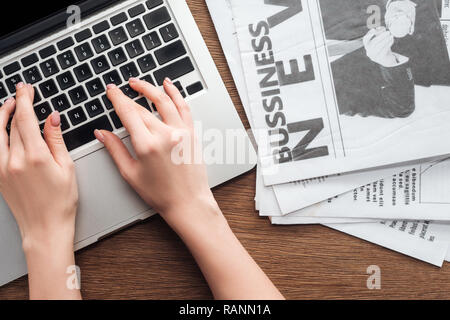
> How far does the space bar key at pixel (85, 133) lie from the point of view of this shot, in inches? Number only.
23.0
